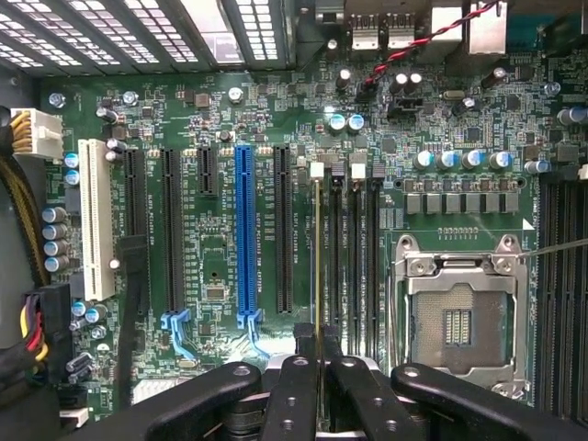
Point (118, 183) to the ram located at (319, 266), how far in centimeters? Round it. Return JSON.
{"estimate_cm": 12}

The empty processor socket located at (457, 326) to point (446, 253), how far in centimeters? Round it. Return JSON.
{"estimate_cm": 4}

Point (483, 278) to point (491, 47), how far in centimeters? Round it. Return JSON.
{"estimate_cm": 12}

Point (92, 107) to point (243, 410), how far in centimeters? Round it. Return JSON.
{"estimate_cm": 19}

The empty processor socket located at (457, 326) closer than 40cm to the lens? Return JSON.
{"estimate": true}

Camera distance of the ram located at (319, 266) in centimeters? Round it. Return JSON.
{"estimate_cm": 20}

